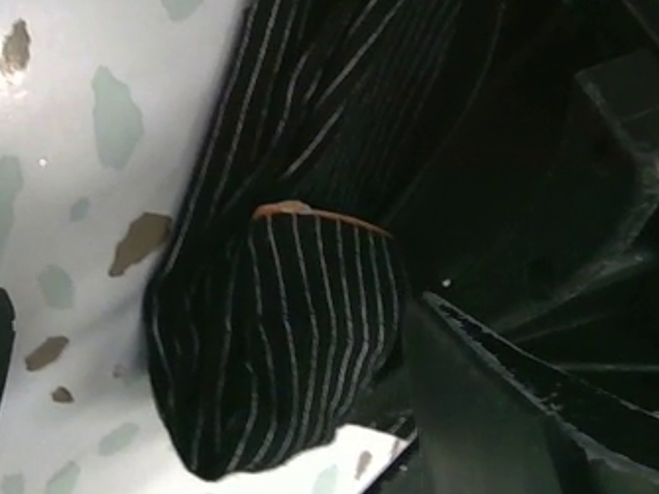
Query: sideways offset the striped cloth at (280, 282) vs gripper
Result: Around 1.5 cm right.
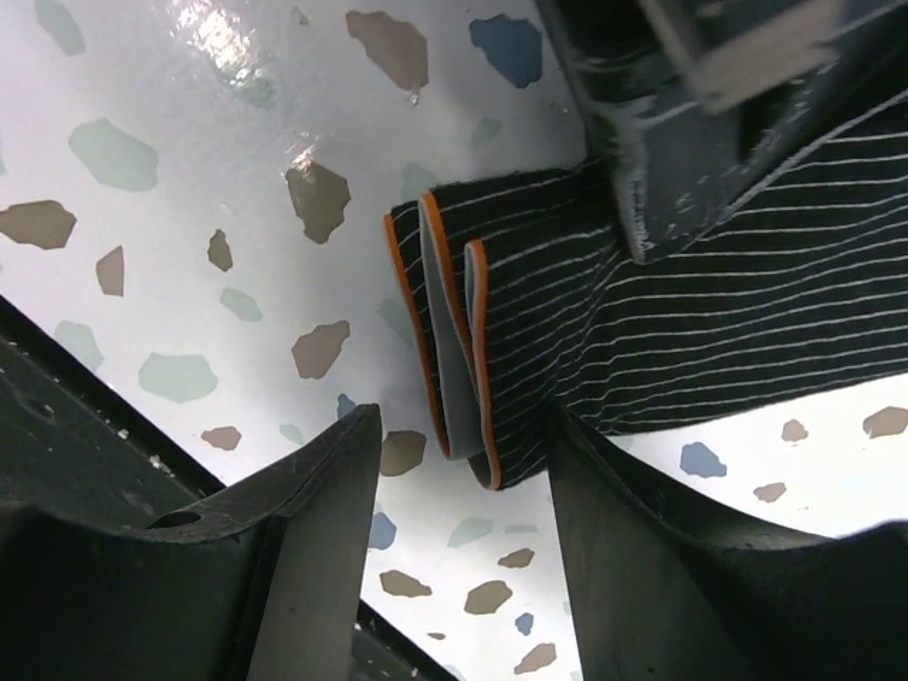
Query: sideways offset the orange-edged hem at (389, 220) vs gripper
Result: Around 1.7 cm left.
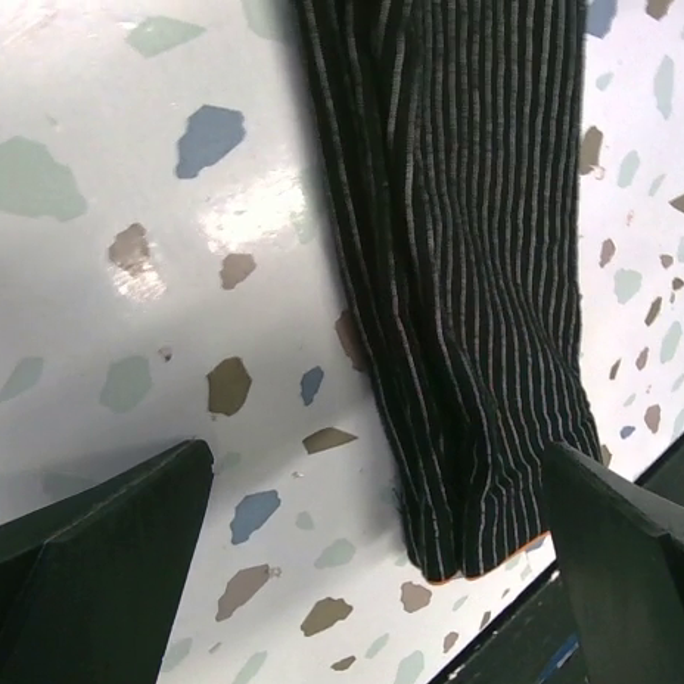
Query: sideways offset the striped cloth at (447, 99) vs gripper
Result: Around 2.0 cm right.
